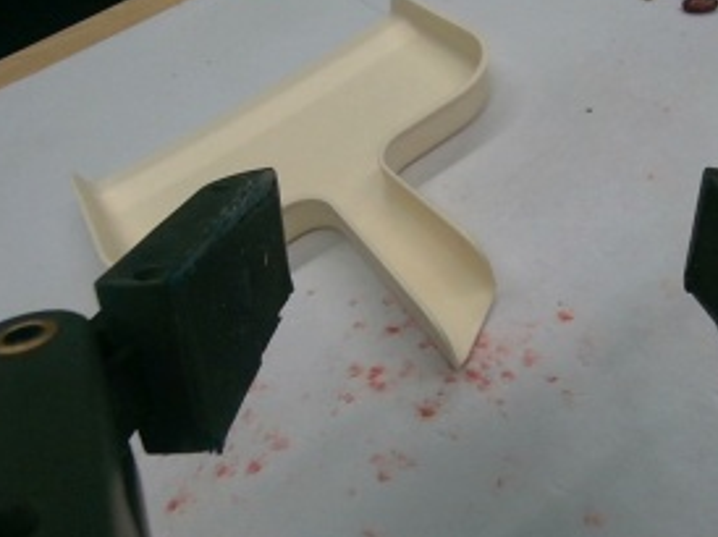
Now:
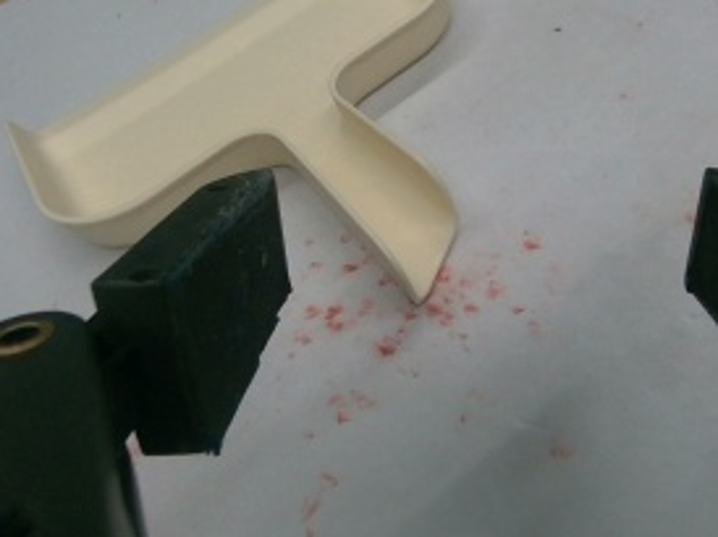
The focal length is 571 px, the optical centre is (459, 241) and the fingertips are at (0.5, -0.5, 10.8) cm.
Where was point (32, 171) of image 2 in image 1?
[94, 220]
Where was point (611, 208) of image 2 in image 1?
[640, 284]
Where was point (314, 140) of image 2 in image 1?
[359, 204]
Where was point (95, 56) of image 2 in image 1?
[153, 113]
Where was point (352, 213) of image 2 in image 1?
[394, 274]
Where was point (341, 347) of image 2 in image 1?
[383, 406]
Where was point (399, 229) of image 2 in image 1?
[439, 293]
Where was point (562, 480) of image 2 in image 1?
out of view
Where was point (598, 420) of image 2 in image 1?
[630, 490]
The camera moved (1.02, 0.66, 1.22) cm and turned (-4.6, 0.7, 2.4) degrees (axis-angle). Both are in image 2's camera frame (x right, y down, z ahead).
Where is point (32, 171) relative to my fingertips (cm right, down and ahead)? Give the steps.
In image 1: (94, 220)
Lens distortion: small
Without the rotation = (94, 220) rotated by (4.6, -0.7, -2.4) degrees = (81, 189)
Parallax in x = 81 - 32 = 49 px
Pixels from centre = 81 - 459 = -378 px
Depth = (focal length * move right - pixels from centre * move ahead) / parallax = (571 * 1.02 - (-378) * 1.22) / 49 = (582.42 - (-461.16)) / 49 = 1043.58 / 49 = 21.3 cm
Right of the camera = (x - centre x) * depth / focal length = (32 - 459) * 21.3 / 571 = -15.9 cm
Down from the camera = (y - centre y) * depth / focal length = (171 - 241) * 21.3 / 571 = -2.6 cm
From the fingertips = (right, down, depth) - fingertips = (-15.9, -2.6, 21.3) - (0.5, -0.5, 10.8) = (-16.4, -2.1, 10.5) cm
Between the fingers? no
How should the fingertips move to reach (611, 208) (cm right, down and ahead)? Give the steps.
In image 1: (640, 284)
Lens distortion: small
Without the rotation = (640, 284) rotated by (4.6, -0.7, -2.4) degrees = (633, 231)
Parallax in y = 231 - 208 = 23 px
Pixels from centre = 231 - 241 = -10 px
Depth = (focal length * move down - pixels from centre * move ahead) / parallax = (571 * 0.66 - (-10) * 1.22) / 23 = (376.86 - (-12.2)) / 23 = 389.06 / 23 = 16.9 cm
Right of the camera = (x - centre x) * depth / focal length = (611 - 459) * 16.9 / 571 = 4.5 cm
Down from the camera = (y - centre y) * depth / focal length = (208 - 241) * 16.9 / 571 = -1.0 cm
From the fingertips = (right, down, depth) - fingertips = (4.5, -1.0, 16.9) - (0.5, -0.5, 10.8) = (4.0, -0.5, 6.1) cm
Between the fingers? no
